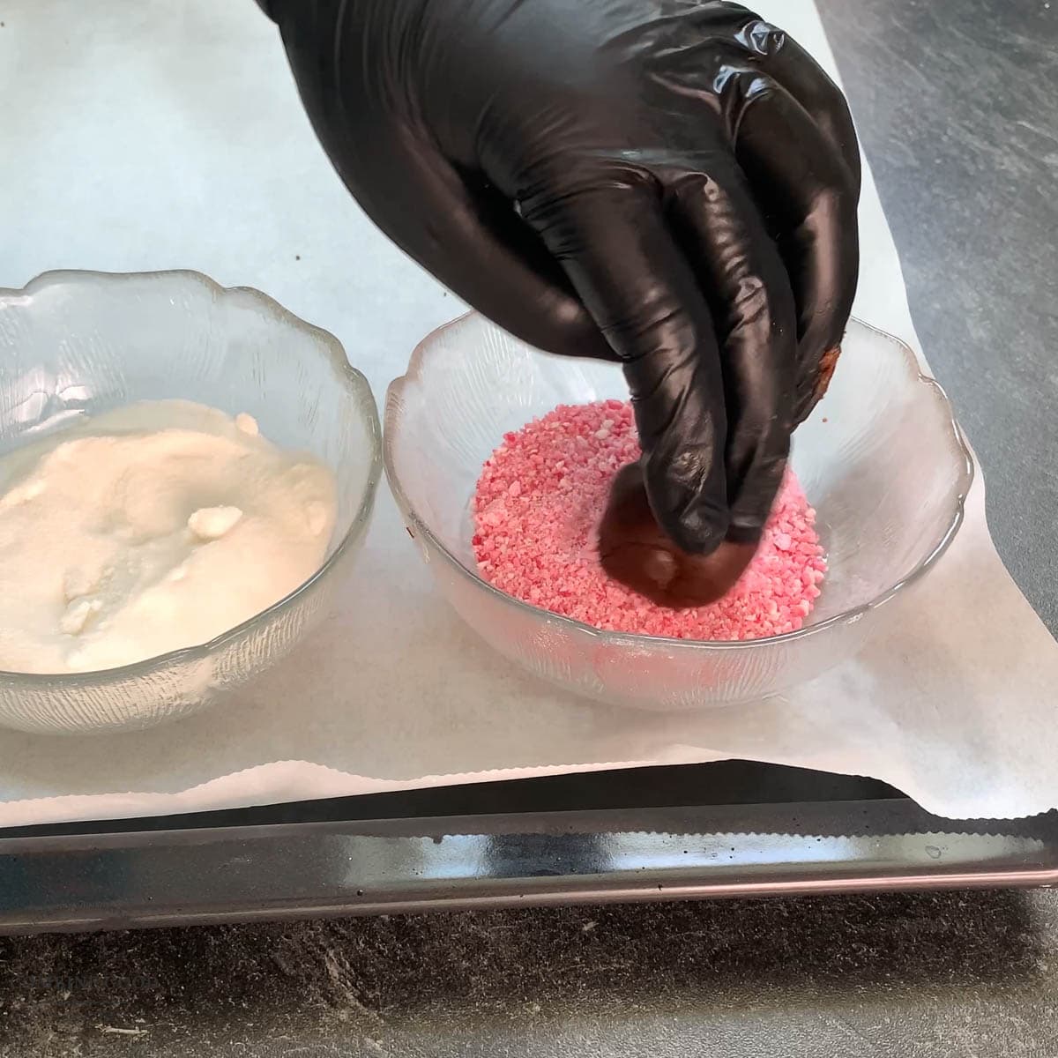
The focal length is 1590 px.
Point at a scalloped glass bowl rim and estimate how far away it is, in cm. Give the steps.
Location: (688, 642)
Endpoints: (396, 498), (954, 536)
Size in the image = sqrt((954 - 396)**2 + (536 - 498)**2) = 559 px
True size ~ 12.8 cm
Distance = focal length * true size / size in the image = 1590 * 12.8 / 559 = 36.4 cm
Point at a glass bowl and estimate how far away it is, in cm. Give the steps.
Location: (837, 461)
Endpoints: (392, 487), (956, 529)
Size in the image = sqrt((956 - 392)**2 + (529 - 487)**2) = 566 px
True size ~ 14.2 cm
Distance = focal length * true size / size in the image = 1590 * 14.2 / 566 = 39.9 cm
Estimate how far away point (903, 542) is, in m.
0.389
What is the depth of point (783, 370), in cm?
34.6
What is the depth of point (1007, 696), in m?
0.382
